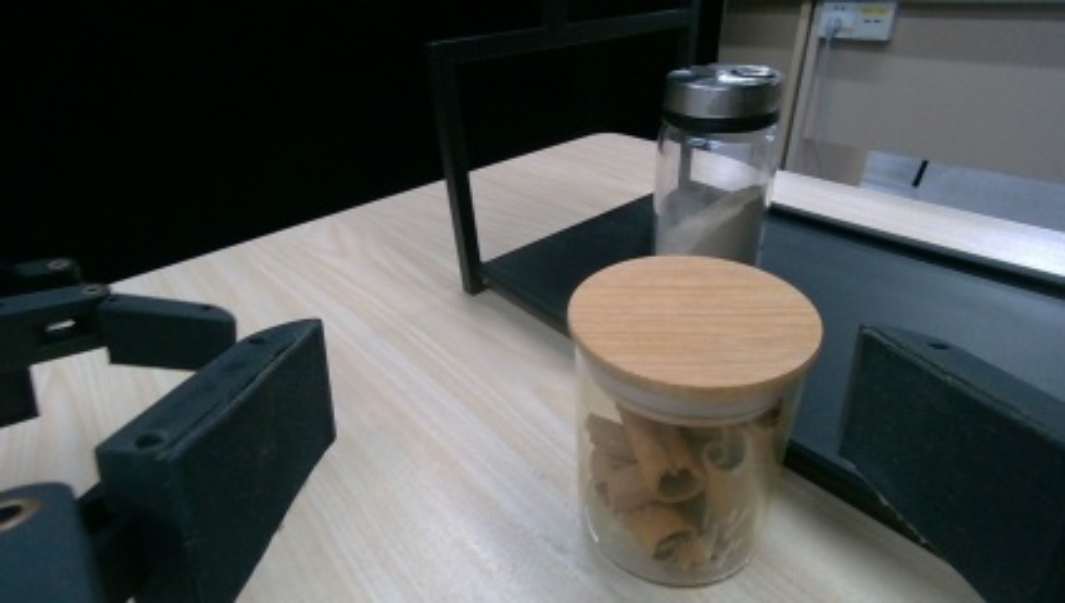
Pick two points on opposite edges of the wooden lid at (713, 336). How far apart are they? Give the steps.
Real size ≈ 6.0 cm
Edges: (573, 336), (820, 336)
Apparent size = 820 − 573 = 247 px
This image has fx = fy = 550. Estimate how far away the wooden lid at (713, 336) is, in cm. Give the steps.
Distance from the camera = focal length × real size / apparent size = 550 × 6.0 / 247 = 13.4 cm
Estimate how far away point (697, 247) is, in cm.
27.4
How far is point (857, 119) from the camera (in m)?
1.486
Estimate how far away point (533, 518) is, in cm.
19.3
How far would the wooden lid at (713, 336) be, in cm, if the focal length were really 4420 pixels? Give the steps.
Distance from the camera = focal length × real size / apparent size = 4420 × 6.0 / 247 = 107.4 cm
